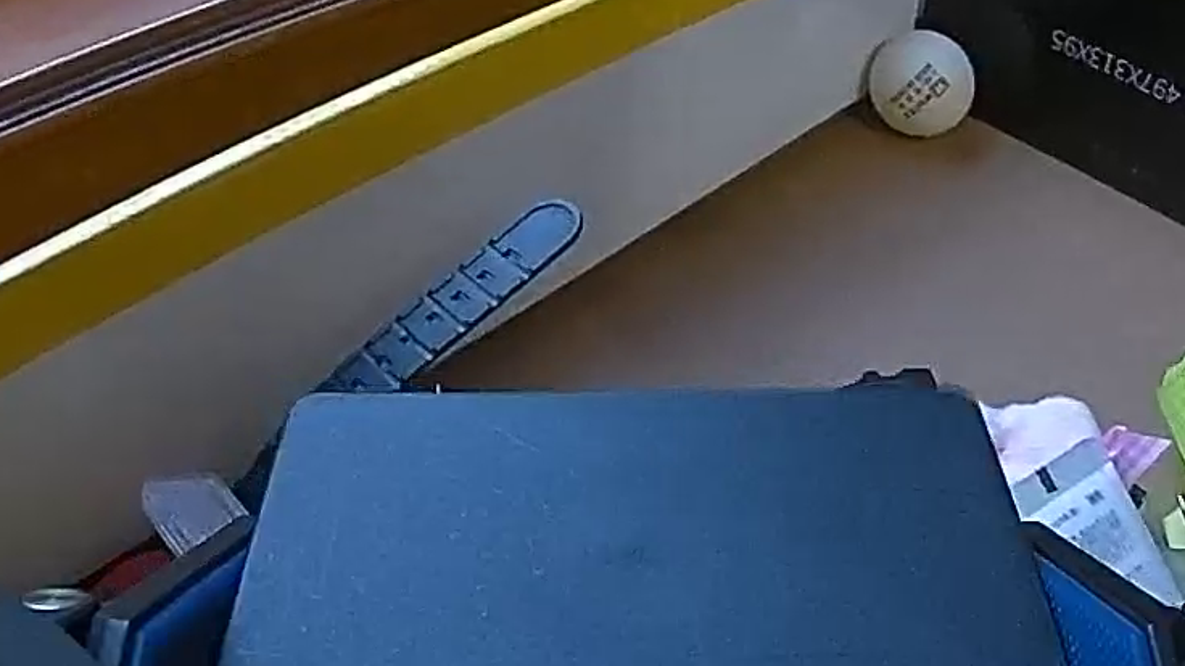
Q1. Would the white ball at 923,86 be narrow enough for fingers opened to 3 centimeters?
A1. No

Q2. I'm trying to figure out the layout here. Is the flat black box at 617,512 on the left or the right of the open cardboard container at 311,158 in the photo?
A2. Right

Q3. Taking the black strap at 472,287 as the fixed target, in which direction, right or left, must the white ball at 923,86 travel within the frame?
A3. Left

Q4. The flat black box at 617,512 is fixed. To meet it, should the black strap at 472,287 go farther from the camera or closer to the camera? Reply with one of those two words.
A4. Closer

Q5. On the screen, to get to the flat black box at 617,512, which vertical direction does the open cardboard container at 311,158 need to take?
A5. Down

